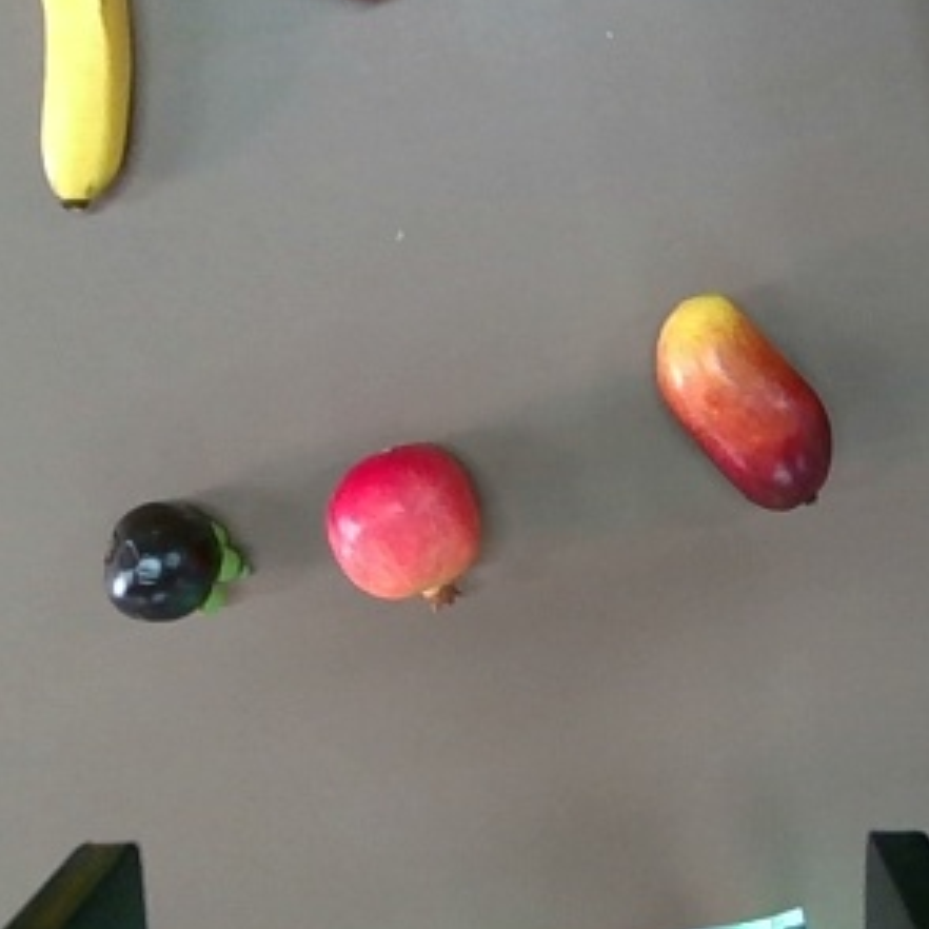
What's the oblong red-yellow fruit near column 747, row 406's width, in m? roughly 0.062 meters
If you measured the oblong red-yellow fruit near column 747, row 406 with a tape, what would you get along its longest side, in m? roughly 0.120 meters
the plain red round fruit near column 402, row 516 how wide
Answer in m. roughly 0.076 meters
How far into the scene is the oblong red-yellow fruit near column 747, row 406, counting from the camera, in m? roughly 0.610 meters
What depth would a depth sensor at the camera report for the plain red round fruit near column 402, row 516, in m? roughly 0.608 meters
